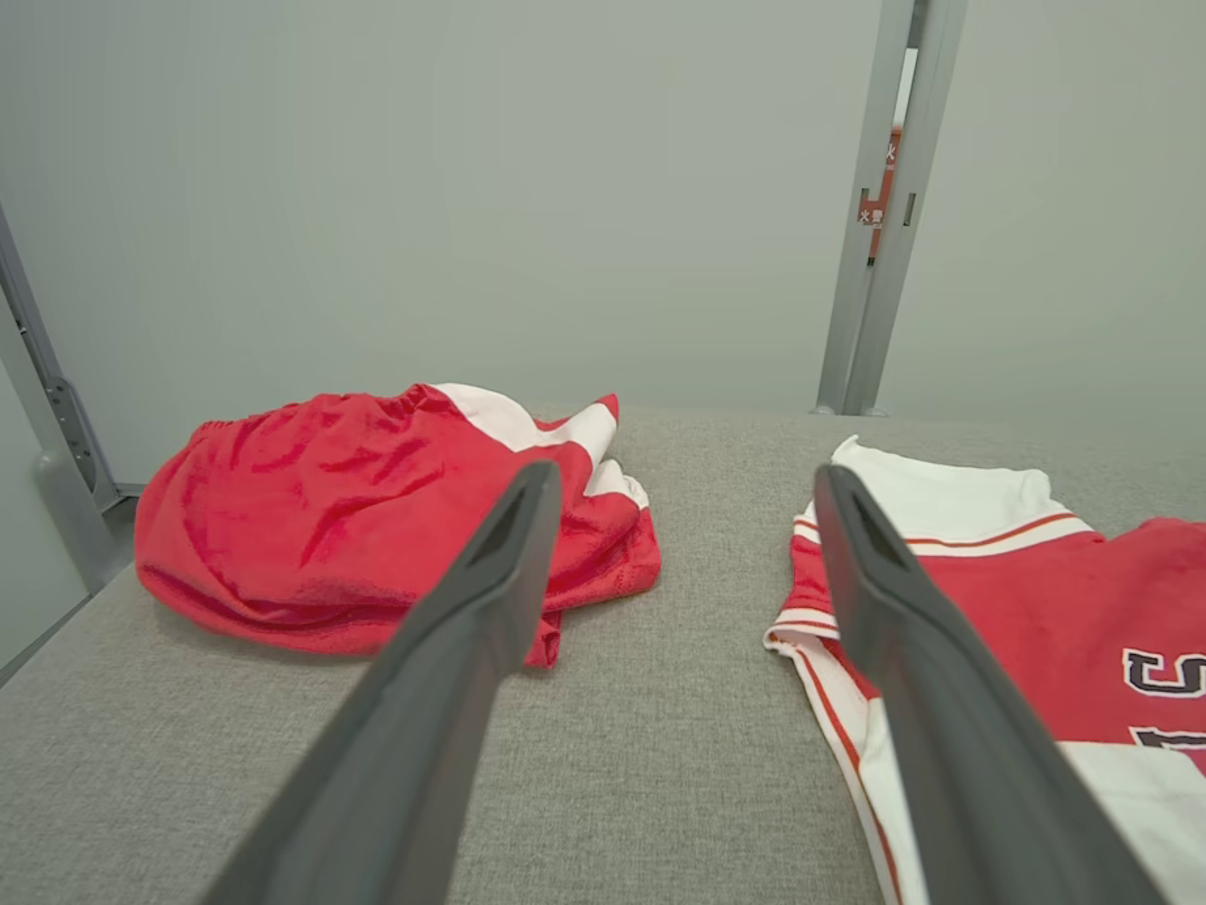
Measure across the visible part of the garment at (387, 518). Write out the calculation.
Actual span: about 26.3 cm
Endpoints: (139, 504), (655, 535)
Span in pixels = sqrt((655 - 139)^2 + (535 - 504)^2) = 517 px
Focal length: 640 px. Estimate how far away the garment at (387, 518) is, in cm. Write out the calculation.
Depth = focal length * actual span / span in pixels = 640 * 26.3 / 517 = 32.6 cm
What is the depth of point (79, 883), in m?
0.19
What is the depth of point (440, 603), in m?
0.08
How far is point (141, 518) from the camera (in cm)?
30.9
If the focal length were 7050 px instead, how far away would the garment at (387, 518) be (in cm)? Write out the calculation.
Depth = focal length * actual span / span in pixels = 7050 * 26.3 / 517 = 358.6 cm
